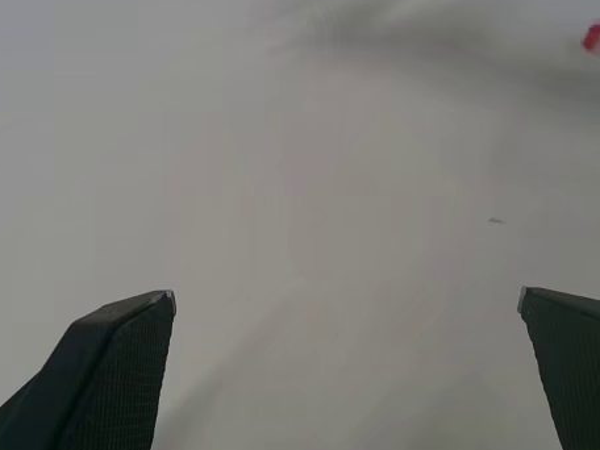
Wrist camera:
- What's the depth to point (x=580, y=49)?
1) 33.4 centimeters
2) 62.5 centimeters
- 1
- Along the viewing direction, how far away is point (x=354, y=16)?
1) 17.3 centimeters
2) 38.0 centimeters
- 2
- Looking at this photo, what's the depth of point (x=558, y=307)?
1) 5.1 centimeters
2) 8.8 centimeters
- 2
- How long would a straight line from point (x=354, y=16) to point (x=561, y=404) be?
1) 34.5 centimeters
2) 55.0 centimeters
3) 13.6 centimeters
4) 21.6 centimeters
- 1
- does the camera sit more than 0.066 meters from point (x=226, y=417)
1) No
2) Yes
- 2
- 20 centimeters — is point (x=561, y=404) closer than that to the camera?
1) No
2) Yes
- 2
